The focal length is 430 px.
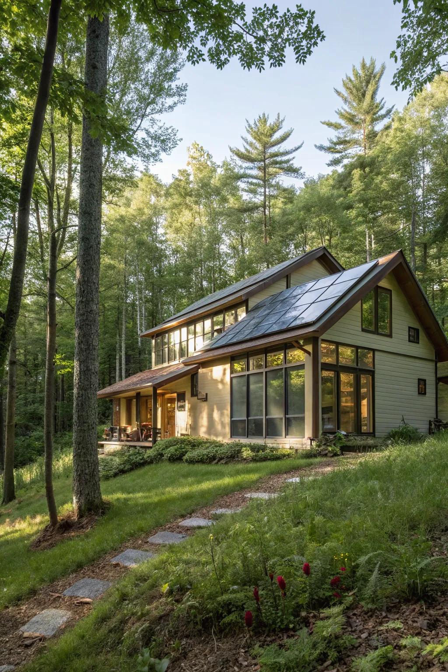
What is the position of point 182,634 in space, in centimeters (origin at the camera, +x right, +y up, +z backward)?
(-30, -211, -301)

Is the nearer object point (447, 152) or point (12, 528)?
point (12, 528)

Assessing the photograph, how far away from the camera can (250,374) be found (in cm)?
1354

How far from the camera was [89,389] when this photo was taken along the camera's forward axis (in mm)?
6852

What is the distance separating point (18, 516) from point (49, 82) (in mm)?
8938

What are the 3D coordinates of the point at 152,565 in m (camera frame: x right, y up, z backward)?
(-0.70, -2.24, -4.16)

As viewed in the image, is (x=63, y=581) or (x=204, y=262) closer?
(x=63, y=581)

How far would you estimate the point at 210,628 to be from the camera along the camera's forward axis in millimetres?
2992

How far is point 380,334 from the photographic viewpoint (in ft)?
44.4

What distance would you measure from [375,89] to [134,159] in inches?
901

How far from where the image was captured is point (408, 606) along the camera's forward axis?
2525mm

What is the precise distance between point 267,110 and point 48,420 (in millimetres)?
29053

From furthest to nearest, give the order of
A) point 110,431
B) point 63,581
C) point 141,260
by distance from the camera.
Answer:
1. point 141,260
2. point 110,431
3. point 63,581

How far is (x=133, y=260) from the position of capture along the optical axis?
27.9 metres

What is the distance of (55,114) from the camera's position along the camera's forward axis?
11859 mm

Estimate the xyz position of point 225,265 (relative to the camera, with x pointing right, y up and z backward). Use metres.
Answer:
(0.08, 5.02, -30.22)

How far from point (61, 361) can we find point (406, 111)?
899 inches

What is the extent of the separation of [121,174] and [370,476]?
13.6 meters

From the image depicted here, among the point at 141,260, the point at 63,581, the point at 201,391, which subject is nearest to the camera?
the point at 63,581

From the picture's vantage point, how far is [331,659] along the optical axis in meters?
2.21

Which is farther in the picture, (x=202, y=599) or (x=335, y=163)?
(x=335, y=163)

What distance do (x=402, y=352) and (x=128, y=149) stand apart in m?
12.3

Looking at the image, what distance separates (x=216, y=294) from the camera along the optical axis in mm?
20844
